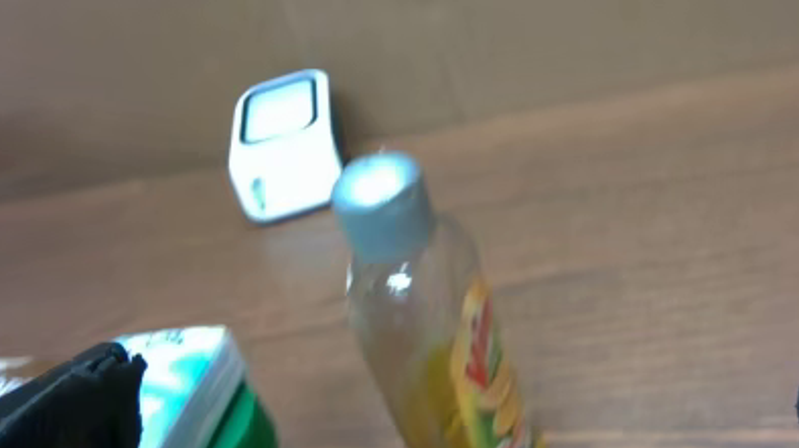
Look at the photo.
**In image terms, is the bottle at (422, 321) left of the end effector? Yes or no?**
Yes.

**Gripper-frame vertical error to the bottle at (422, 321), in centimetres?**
7.6 cm down.

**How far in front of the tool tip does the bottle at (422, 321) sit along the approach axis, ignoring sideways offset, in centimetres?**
10.4 cm.

